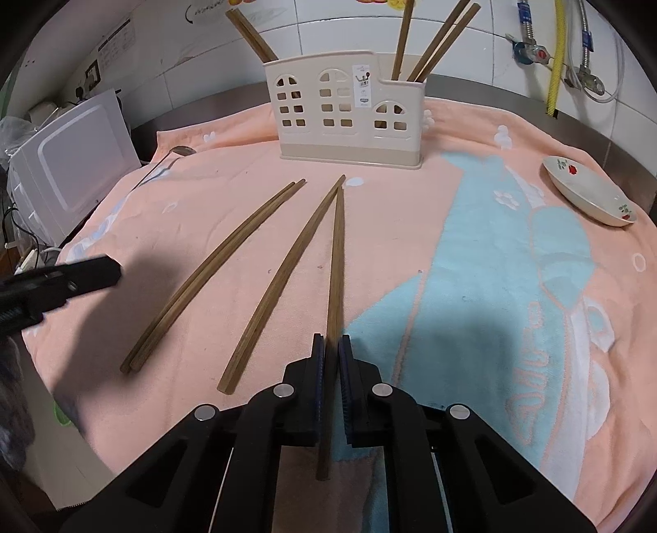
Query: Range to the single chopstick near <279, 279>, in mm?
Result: Roughly 164 millimetres.
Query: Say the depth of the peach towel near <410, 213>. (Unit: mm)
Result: It's 207 millimetres away.
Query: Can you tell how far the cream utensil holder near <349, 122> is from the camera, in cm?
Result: 24.9 centimetres.
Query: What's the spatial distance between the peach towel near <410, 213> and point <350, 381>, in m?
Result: Looks like 0.166 metres.
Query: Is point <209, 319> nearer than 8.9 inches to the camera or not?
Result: Yes.
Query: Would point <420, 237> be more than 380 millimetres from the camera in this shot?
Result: No.
